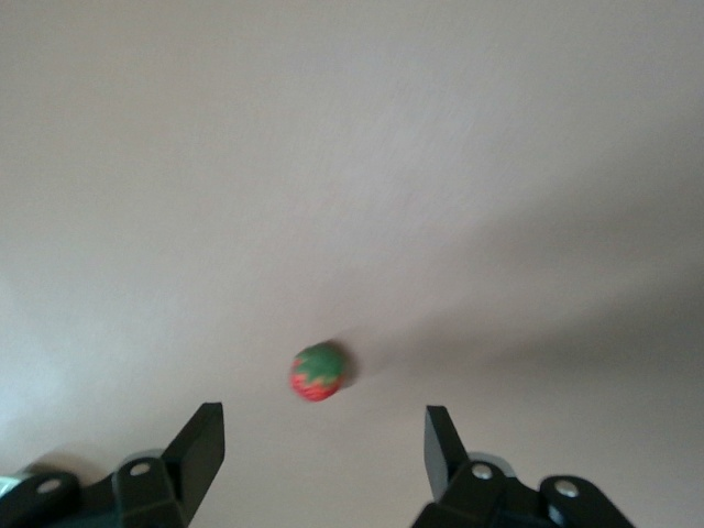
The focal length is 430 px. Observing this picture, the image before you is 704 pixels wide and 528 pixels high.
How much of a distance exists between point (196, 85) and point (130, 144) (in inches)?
2.71

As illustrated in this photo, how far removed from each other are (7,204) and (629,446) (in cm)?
46.9

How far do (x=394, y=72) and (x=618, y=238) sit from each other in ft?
0.445

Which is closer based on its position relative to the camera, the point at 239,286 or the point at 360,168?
the point at 360,168

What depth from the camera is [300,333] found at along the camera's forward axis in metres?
0.270

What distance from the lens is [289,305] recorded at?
26.9cm

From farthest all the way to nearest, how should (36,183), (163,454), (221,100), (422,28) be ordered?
(36,183), (221,100), (422,28), (163,454)

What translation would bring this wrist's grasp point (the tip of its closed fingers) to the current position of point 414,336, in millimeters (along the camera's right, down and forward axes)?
(44, -20, 78)

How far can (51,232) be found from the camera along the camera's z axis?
0.337 metres

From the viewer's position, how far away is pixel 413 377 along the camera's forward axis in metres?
0.247

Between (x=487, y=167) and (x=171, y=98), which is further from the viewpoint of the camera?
(x=171, y=98)

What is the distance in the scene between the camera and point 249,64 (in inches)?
9.71

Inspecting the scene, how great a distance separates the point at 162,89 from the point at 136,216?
8.9 cm

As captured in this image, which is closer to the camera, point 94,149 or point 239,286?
point 239,286

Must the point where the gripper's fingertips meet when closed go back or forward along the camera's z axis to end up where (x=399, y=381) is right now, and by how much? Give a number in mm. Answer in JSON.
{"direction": "forward", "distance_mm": 87}

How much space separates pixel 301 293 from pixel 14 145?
268 millimetres

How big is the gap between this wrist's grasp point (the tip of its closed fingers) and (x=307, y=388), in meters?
0.089

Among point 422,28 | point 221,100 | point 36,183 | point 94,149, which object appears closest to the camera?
point 422,28

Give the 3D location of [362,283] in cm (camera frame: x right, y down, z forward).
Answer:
(0.4, 1.0, 24.8)

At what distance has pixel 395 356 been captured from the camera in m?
0.249

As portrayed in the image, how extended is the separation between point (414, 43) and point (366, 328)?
0.155 meters

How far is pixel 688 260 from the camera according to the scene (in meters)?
0.187

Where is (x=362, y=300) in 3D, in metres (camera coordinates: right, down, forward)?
(0.004, 0.021, 0.250)

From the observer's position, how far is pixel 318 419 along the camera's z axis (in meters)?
0.278

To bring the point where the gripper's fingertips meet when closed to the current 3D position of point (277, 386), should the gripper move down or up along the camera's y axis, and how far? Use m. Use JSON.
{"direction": "down", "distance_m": 0.021}

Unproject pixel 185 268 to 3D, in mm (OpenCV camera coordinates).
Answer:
(-117, 2, 294)

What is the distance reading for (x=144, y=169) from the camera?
29.0 cm
